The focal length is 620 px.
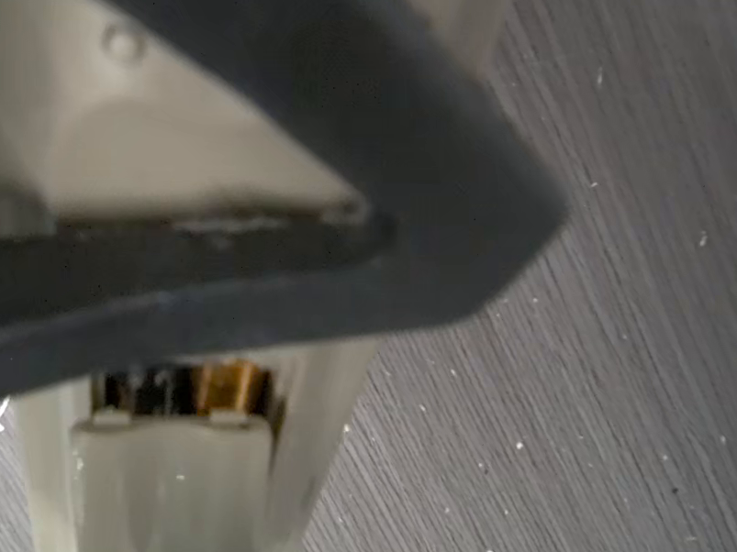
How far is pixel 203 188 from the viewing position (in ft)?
0.173

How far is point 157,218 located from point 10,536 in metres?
0.207

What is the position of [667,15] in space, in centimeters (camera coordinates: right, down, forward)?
(8.2, -7.2, 21.7)

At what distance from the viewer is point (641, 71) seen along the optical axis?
0.721ft

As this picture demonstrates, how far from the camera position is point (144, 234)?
0.169ft

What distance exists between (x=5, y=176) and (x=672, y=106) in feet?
0.705

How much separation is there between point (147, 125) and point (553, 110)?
185 millimetres

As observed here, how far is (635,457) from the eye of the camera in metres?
0.258

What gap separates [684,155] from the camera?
0.231m

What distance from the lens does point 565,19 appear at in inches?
8.22

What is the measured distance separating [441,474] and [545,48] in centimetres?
13.6

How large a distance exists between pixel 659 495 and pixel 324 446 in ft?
0.699

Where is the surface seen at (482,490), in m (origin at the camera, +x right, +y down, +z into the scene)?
(0.036, 0.071, 0.246)

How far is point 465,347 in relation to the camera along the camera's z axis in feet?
0.751

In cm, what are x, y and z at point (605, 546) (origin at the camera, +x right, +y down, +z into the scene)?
(7.9, 9.2, 26.5)

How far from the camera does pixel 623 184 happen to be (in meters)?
0.228

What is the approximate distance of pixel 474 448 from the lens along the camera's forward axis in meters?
0.240
